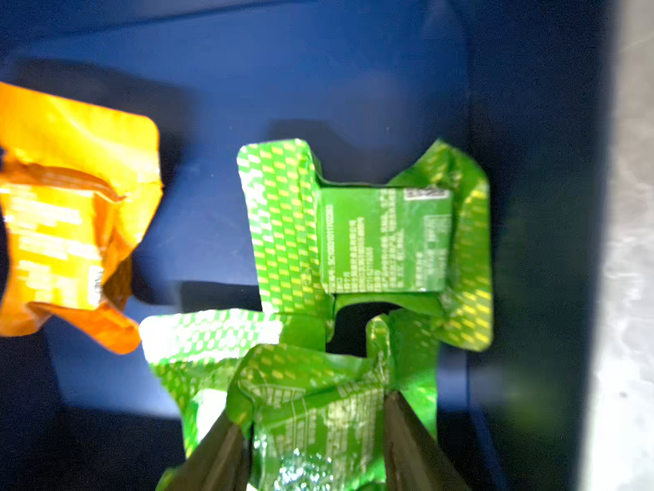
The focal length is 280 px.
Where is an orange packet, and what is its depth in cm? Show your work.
Pixel: (77, 179)
Edges: (35, 331), (70, 100)
Apparent span = sqrt((70 - 35)^2 + (331 - 100)^2) = 234 px
True span: about 8.2 cm
Distance from the camera = focal length * true span / apparent span = 280 * 8.2 / 234 = 9.8 cm
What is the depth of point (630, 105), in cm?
9.9
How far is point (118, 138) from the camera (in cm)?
9.3
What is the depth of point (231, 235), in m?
0.12
